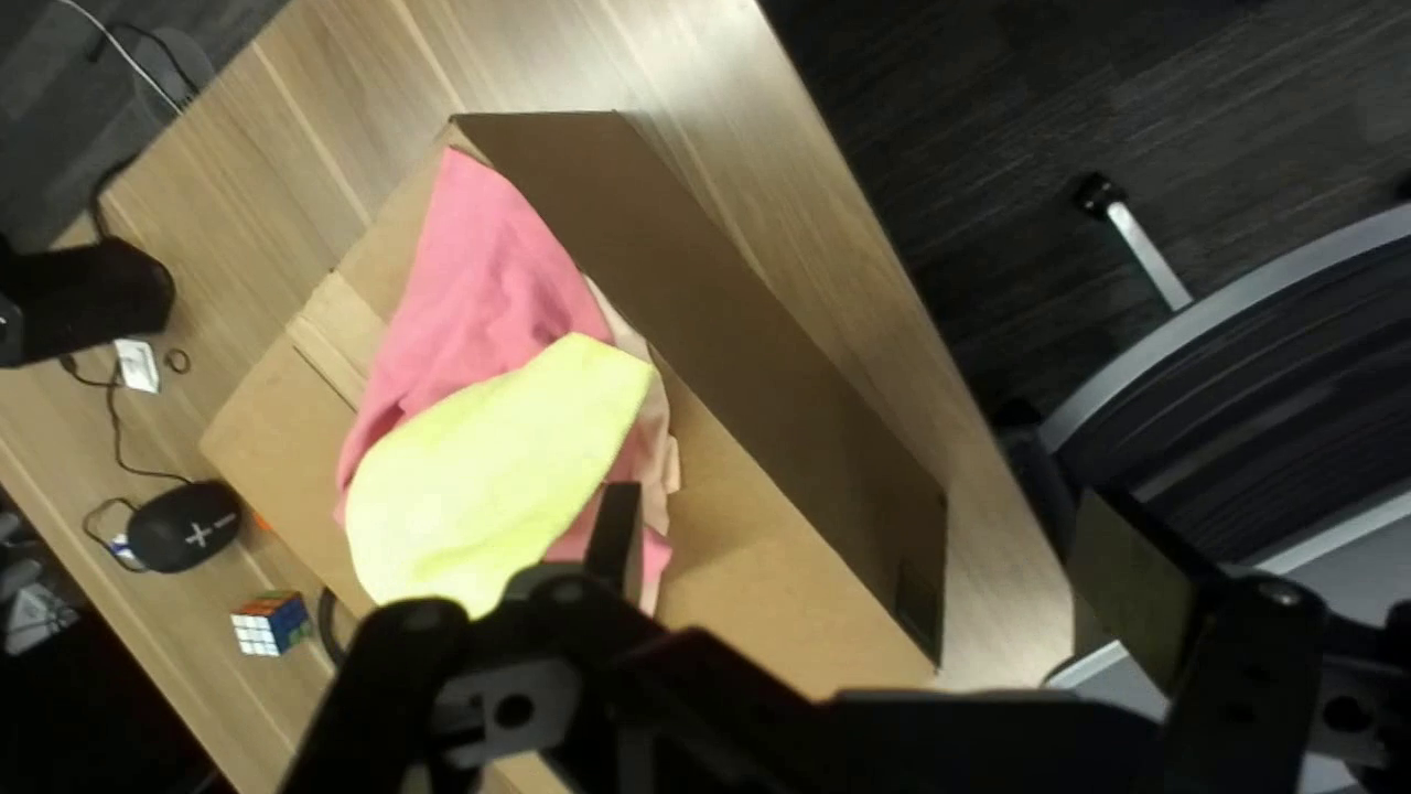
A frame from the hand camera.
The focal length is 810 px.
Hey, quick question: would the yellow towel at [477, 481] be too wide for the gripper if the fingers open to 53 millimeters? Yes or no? yes
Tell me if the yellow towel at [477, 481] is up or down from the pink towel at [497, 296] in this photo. down
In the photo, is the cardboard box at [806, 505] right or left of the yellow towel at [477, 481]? right
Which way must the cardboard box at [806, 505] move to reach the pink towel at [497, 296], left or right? left
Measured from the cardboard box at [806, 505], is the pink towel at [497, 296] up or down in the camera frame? up
